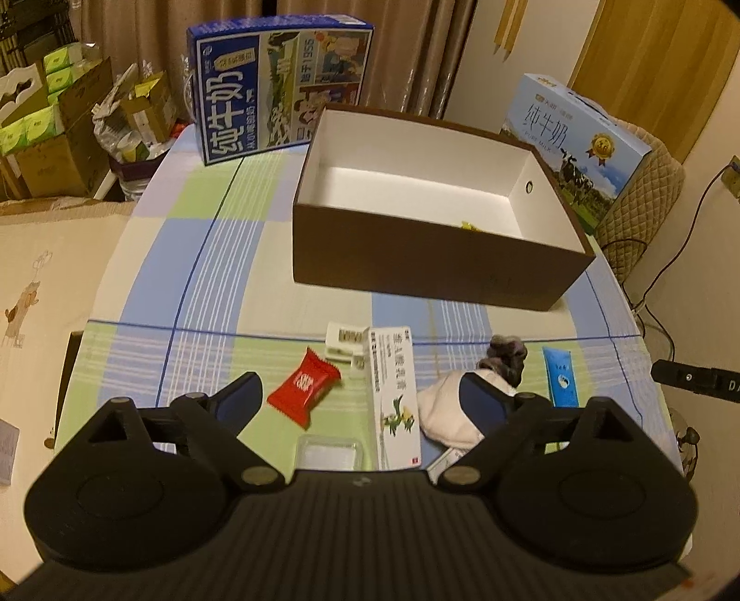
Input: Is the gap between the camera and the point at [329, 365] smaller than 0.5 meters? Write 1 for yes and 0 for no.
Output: 1
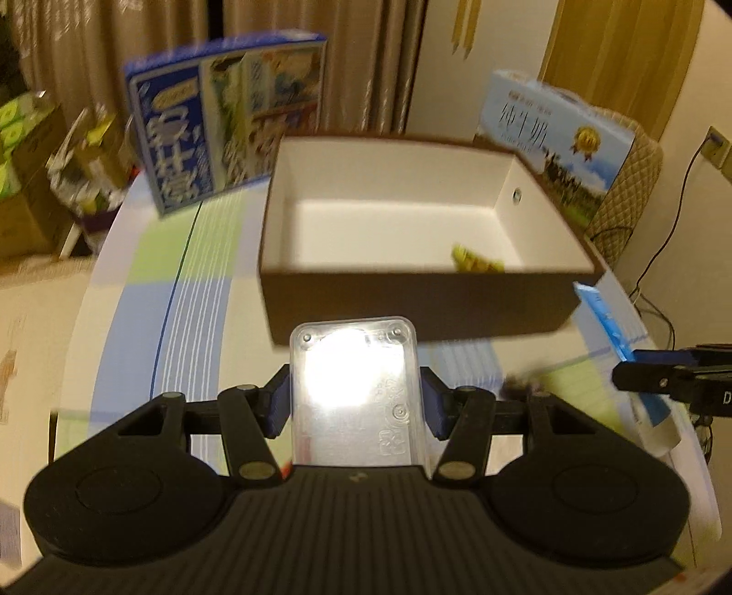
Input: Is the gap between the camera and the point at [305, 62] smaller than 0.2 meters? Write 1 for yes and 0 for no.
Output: 0
